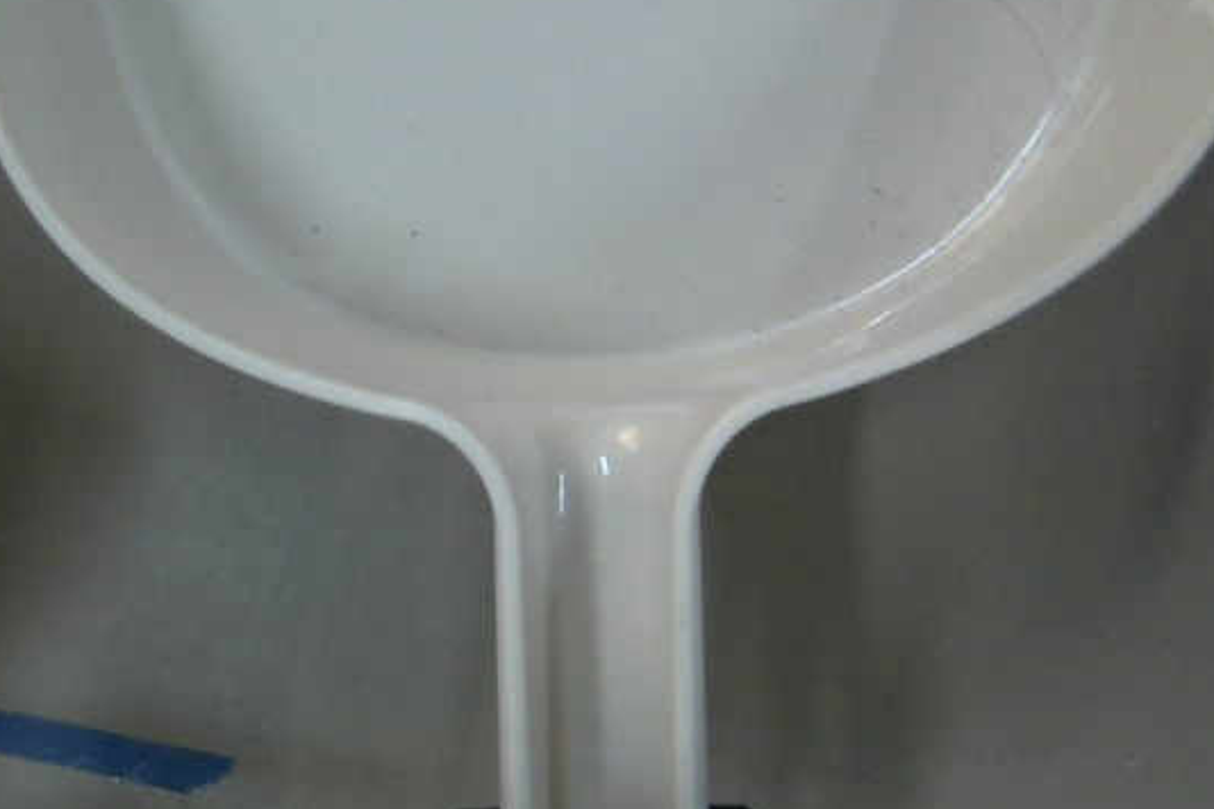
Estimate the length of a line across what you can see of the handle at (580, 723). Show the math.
Actual size ~ 2.9 cm
Endpoints: (500, 724), (700, 722)
Apparent size = sqrt((700 - 500)**2 + (724 - 722)**2) = 200 px
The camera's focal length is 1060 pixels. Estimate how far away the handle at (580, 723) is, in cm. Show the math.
Depth = focal length * actual size / apparent size = 1060 * 2.9 / 200 = 15.4 cm
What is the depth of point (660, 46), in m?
0.227
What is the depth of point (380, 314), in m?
0.224
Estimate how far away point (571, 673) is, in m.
0.159
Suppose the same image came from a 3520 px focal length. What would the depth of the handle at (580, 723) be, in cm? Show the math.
Depth = focal length * actual size / apparent size = 3520 * 2.9 / 200 = 51.0 cm
